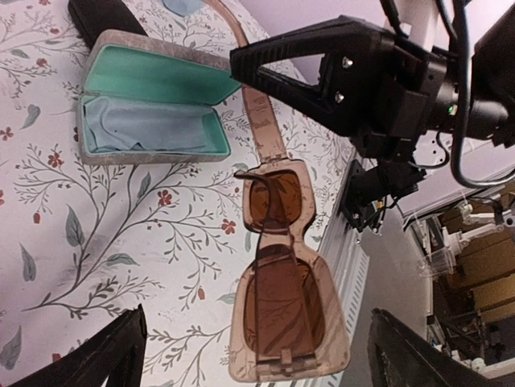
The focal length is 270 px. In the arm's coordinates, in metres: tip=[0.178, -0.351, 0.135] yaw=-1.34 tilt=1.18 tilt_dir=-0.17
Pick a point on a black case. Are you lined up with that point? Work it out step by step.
Black case: pixel (93, 16)
Going straight down, the gripper lands at: (246, 329)
Offset right in the picture ≈ -0.142 m
Offset up in the picture ≈ 0.261 m
Picture right, in the arm's axes = (cos(yaw), sin(yaw)) = (cos(-1.34), sin(-1.34)) = (0.229, -0.973)
Picture up, in the arm's axes = (-sin(yaw), cos(yaw)) = (0.973, 0.229)
Move = offset right × picture right + offset up × picture up = -0.142 × (0.229, -0.973) + 0.261 × (0.973, 0.229) = (0.221, 0.198) m
Goal = tip + move = (0.178, -0.351) + (0.221, 0.198) = (0.399, -0.153) m
Distance to move = √(0.221² + 0.198²) = 0.297 m
Lined up (within 0.02 m)? 0.297 ≥ 0.02, so no
